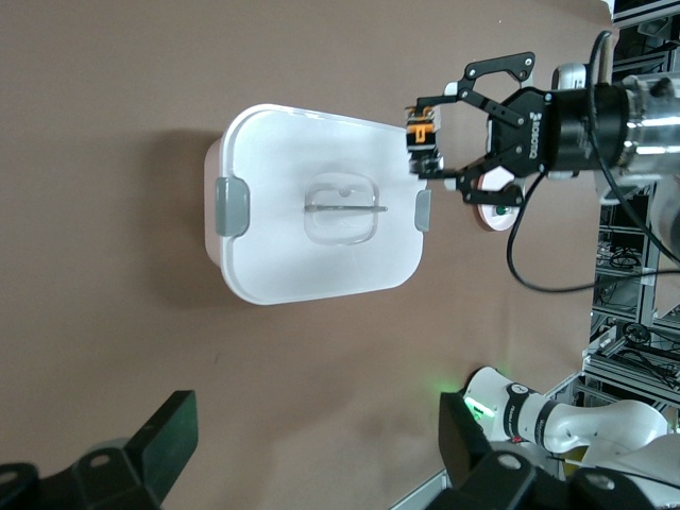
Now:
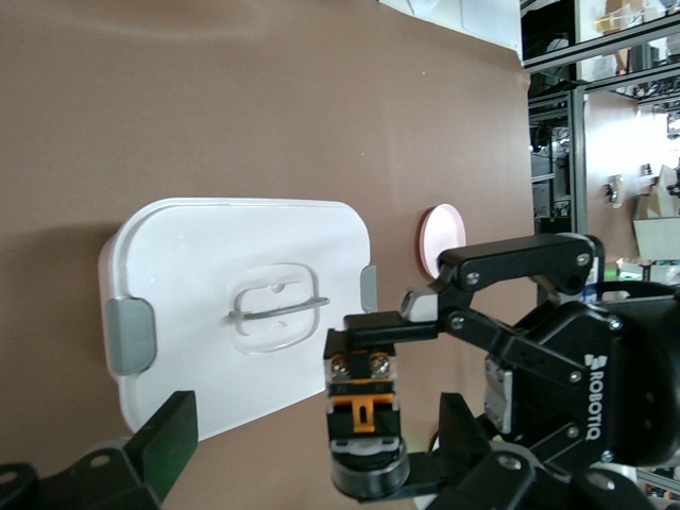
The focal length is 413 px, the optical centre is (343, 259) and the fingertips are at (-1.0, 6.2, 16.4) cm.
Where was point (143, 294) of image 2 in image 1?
[243, 176]
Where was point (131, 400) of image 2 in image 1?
[229, 257]
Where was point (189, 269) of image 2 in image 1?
[277, 163]
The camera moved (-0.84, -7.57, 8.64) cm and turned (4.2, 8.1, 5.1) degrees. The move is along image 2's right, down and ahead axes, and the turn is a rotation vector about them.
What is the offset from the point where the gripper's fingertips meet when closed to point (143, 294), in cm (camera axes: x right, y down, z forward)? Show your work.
Same point in image 1: (243, 176)
Lens distortion: small
Corrected for the turn = (243, 176) rotated by (-4.2, -8.1, -5.1) degrees = (174, 216)
Disparity in y = 216 - 294 = -78 px
Pixels from centre = 216 - 259 = -43 px
Depth = (focal length * move down - pixels from centre * move ahead) / disparity = (413 * (-7.57) - (-43) * 8.64) / (-78) = (-3126.41 - (-371.52)) / (-78) = -2754.89 / (-78) = 35.3 cm
Right of the camera = (x - centre x) * depth / focal length = (143 - 343) * 35.3 / 413 = -17.1 cm
Down from the camera = (y - centre y) * depth / focal length = (294 - 259) * 35.3 / 413 = 3.0 cm
From the fingertips = (right, down, depth) - fingertips = (-17.1, 3.0, 35.3) - (-1.0, 6.2, 16.4) = (-16.1, -3.2, 18.9) cm
Between the fingers? no
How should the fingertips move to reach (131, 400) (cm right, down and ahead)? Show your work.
Same point in image 1: (229, 257)
Lens distortion: small
Corrected for the turn = (229, 257) rotated by (-4.2, -8.1, -5.1) degrees = (164, 301)
Disparity in y = 301 - 400 = -99 px
Pixels from centre = 301 - 259 = 42 px
Depth = (focal length * move down - pixels from centre * move ahead) / disparity = (413 * (-7.57) - 42 * 8.64) / (-99) = (-3126.41 - 362.88) / (-99) = -3489.29 / (-99) = 35.2 cm
Right of the camera: about -18.2 cm
Down from the camera: about 12.1 cm
From the fingertips = (right, down, depth) - fingertips = (-18.2, 12.1, 35.2) - (-1.0, 6.2, 16.4) = (-17.2, 5.9, 18.8) cm
Between the fingers? no
